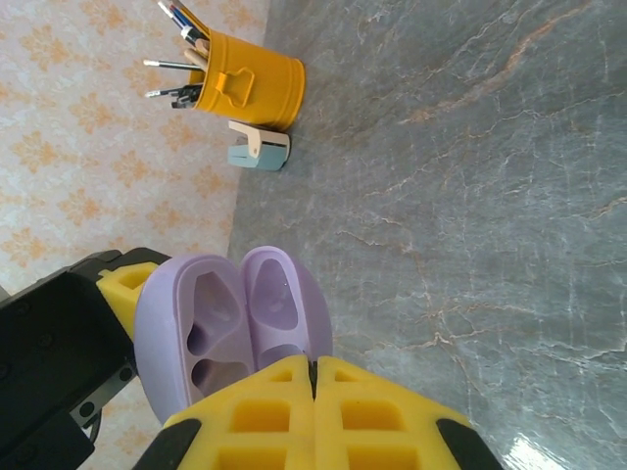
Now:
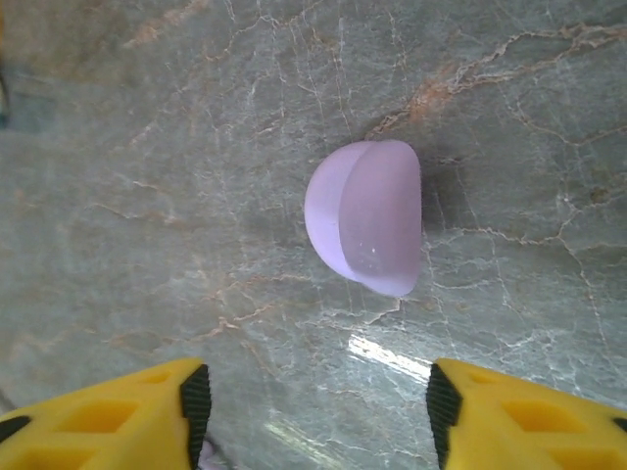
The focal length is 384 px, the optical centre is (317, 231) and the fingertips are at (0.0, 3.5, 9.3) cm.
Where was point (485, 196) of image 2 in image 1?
out of view
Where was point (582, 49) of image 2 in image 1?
out of view
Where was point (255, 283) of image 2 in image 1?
[477, 309]
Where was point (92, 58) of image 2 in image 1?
[369, 129]
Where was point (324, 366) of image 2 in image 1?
[534, 390]
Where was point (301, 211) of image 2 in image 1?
[534, 256]
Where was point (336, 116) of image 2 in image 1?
[582, 186]
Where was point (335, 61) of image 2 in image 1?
[589, 145]
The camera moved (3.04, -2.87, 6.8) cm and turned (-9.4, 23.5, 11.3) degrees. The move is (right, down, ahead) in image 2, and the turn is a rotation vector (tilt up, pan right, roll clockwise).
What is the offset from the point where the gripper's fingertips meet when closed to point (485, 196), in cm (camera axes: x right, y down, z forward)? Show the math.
Match in image 1: out of view, so can't triangulate
Estimated depth ≈ 12.3 cm
Right of the camera = (x - centre x) × depth / focal length = (485 - 317) × 12.3 / 384 = 5.4 cm
Down from the camera = (y - centre y) × depth / focal length = (196 - 231) × 12.3 / 384 = -1.1 cm
Offset = (right, down, depth) - fingertips = (5.4, -1.1, 12.3) - (0.0, 3.5, 9.3) = (5.4, -4.6, 3.0) cm
Between the fingers? no
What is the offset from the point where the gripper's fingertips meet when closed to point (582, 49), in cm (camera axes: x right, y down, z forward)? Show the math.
Match in image 1: out of view, so can't triangulate
Estimated depth ≈ 10.3 cm
Right of the camera = (x - centre x) × depth / focal length = (582 - 317) × 10.3 / 384 = 7.1 cm
Down from the camera = (y - centre y) × depth / focal length = (49 - 231) × 10.3 / 384 = -4.9 cm
Offset = (right, down, depth) - fingertips = (7.1, -4.9, 10.3) - (0.0, 3.5, 9.3) = (7.1, -8.4, 1.0) cm
Between the fingers? no
